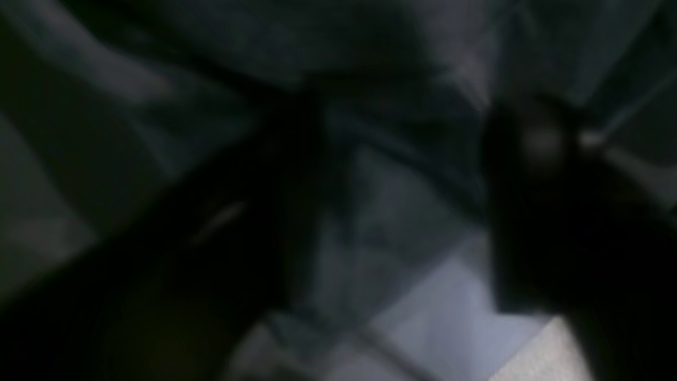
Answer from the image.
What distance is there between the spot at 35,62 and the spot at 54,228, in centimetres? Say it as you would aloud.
four centimetres
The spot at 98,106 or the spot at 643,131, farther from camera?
the spot at 643,131
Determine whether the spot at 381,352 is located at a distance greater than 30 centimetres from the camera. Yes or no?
no
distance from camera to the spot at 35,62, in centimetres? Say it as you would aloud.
thirteen centimetres
